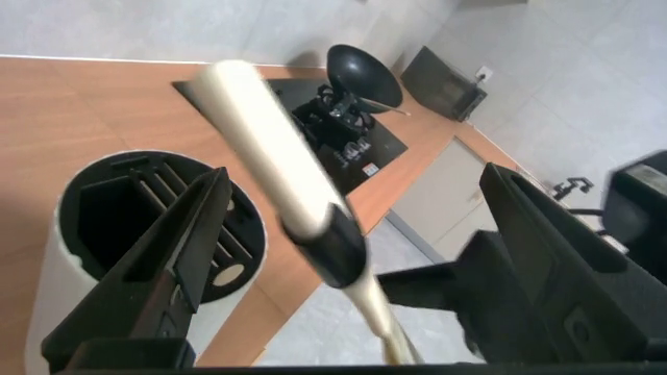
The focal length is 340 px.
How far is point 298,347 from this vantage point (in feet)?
4.39

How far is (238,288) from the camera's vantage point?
0.22m

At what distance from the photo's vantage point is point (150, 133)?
0.55 metres

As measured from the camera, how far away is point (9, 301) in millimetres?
298

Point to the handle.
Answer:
[261, 124]

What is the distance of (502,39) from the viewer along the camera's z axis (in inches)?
73.10

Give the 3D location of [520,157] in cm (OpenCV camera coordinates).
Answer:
(109.7, -19.1, 196.9)

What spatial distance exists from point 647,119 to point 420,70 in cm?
118.3

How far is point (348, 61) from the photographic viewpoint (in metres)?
1.07

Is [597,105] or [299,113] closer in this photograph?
[299,113]

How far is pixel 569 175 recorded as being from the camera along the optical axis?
1898 millimetres

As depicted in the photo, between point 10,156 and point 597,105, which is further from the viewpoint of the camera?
point 597,105

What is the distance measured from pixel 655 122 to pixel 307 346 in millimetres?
2020

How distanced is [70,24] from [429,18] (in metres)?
1.64

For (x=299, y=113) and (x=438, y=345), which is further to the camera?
(x=438, y=345)

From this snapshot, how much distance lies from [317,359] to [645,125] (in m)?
1.98

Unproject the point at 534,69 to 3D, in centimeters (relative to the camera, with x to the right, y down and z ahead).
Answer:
(110.1, -66.4, 183.6)

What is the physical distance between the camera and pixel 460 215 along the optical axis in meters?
1.98
